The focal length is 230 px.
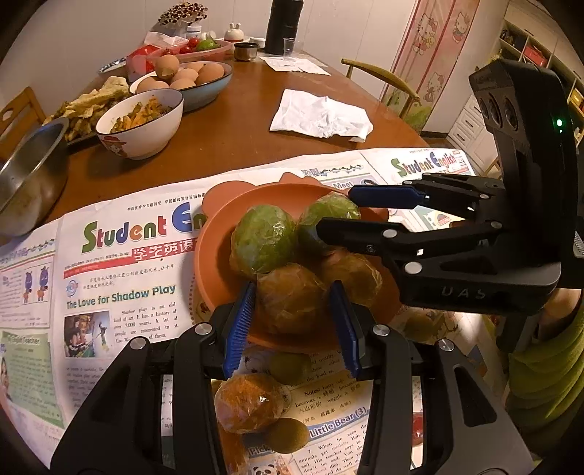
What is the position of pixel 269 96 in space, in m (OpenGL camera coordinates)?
(-0.040, 0.249, -0.354)

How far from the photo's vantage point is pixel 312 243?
15.8cm

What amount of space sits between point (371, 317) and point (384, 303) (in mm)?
72

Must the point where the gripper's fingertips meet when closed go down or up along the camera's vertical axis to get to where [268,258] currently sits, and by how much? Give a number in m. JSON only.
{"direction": "up", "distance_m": 0.019}

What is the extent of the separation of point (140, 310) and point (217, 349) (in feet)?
0.338

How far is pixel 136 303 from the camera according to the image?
132mm

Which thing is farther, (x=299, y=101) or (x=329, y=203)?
(x=299, y=101)

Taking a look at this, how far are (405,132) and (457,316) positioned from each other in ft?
1.176

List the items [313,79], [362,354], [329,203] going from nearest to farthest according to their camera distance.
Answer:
[362,354] < [329,203] < [313,79]

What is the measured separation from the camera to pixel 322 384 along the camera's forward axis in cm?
12.7

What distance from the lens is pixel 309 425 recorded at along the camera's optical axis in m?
0.109

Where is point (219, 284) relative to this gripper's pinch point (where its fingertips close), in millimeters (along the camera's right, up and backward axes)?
(-49, 0, -15)

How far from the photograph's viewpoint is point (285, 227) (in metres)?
0.149

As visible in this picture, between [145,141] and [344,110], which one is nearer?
[145,141]

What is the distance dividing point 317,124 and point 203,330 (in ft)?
1.014

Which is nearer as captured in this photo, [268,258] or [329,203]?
[268,258]

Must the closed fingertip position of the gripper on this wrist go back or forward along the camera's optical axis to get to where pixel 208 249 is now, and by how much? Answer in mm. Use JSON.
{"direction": "forward", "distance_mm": 20}

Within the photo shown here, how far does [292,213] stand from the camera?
0.193 meters

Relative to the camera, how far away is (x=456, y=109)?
1.893m

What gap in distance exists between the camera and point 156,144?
8.00 inches

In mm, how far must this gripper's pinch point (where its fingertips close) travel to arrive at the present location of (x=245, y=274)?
33

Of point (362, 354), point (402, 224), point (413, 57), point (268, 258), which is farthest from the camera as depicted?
point (413, 57)

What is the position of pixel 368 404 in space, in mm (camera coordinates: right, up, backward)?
(56, -123, -121)

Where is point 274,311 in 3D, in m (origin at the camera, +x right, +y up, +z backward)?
(-0.009, -0.042, -0.116)

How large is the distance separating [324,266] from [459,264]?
0.096 metres

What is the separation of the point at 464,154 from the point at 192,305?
1.692 ft

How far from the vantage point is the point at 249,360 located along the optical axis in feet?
0.428
